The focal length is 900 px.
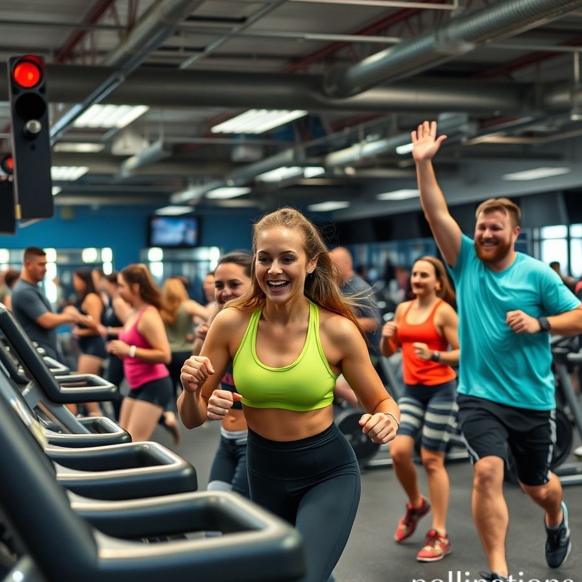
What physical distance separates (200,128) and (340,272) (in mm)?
11450

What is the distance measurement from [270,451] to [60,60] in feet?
25.8

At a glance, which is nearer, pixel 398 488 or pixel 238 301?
pixel 238 301

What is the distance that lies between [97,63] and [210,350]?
25.4 feet

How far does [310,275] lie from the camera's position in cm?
266

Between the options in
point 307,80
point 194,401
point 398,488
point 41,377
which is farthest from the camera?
point 307,80

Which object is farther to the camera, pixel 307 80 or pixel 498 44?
pixel 307 80

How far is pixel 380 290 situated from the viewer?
45.5 ft

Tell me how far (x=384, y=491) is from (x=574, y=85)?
16.2ft

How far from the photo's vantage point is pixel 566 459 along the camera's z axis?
637cm

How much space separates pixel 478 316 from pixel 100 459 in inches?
93.9

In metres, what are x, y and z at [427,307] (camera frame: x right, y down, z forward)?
(0.76, 0.09, 4.98)

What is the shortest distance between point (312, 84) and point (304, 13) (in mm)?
643

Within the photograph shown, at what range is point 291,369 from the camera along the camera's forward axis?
2.42m

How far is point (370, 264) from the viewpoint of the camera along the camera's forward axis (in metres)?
20.0

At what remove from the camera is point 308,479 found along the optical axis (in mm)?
2441

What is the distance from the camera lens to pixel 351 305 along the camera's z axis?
269cm

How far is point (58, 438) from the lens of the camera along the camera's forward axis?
1.90 m

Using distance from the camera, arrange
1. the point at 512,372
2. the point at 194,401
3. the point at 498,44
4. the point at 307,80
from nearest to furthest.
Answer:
the point at 194,401 < the point at 512,372 < the point at 498,44 < the point at 307,80

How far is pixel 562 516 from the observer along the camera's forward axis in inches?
153

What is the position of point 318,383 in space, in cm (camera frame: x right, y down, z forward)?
(7, 25, 243)

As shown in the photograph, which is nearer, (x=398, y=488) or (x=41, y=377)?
(x=41, y=377)

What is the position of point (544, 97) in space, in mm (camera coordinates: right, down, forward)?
(2579, -1969, 9113)
